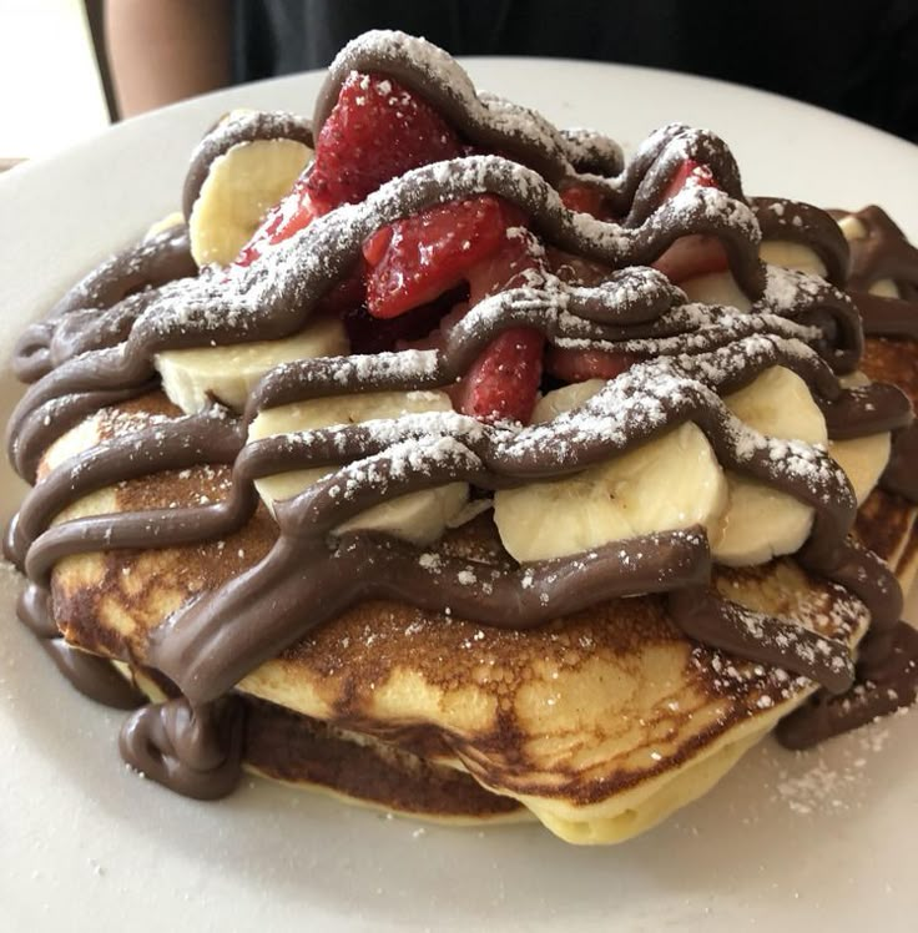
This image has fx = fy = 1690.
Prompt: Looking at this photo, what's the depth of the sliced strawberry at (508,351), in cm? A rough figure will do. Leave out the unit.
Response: 26

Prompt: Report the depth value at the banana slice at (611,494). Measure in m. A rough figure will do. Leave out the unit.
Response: 0.25

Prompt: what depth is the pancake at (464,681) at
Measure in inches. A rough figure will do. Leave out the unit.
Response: 10

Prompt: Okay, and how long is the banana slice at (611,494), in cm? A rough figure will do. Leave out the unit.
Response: 3

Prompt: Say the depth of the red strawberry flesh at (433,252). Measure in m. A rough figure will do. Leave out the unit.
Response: 0.26

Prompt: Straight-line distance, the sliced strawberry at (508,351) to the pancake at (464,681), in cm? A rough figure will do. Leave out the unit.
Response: 5

